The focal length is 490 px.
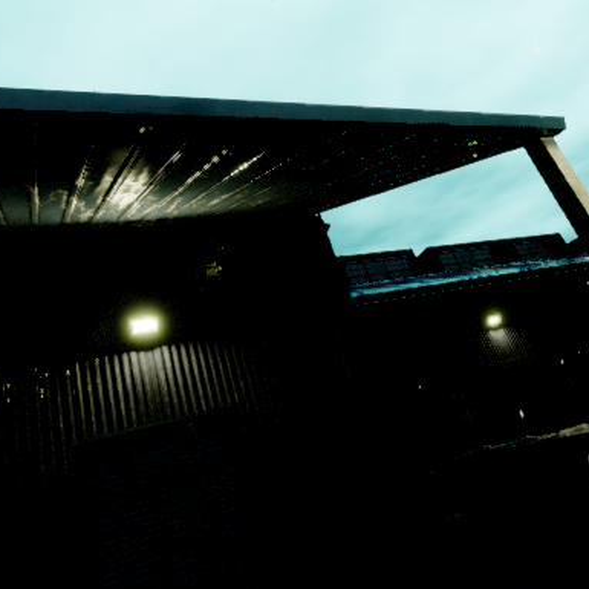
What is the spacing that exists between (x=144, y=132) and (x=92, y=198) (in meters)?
2.92

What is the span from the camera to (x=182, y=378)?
9.35m

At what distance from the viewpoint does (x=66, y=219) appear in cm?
809

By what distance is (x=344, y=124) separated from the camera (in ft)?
15.9

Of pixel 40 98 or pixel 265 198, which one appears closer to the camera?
pixel 40 98

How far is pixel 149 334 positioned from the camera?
30.9 feet

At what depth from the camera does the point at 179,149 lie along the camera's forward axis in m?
4.75

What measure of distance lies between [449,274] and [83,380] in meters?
13.7

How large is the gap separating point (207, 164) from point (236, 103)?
1.37 meters

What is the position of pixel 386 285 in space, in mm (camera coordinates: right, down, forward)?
(2860, -364, 15694)

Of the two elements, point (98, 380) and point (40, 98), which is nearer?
point (40, 98)

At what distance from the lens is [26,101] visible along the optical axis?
3.46m

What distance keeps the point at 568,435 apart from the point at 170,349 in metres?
6.63

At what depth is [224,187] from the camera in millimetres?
7016

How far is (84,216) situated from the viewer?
8.01 meters

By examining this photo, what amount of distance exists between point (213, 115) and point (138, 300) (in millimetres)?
6176

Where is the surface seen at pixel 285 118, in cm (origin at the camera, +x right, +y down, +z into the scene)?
(-9, -167, 447)

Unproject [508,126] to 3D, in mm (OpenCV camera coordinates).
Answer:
(2587, -2063, 5891)

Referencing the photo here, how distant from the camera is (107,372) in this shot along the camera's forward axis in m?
8.85

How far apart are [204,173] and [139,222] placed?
4071mm
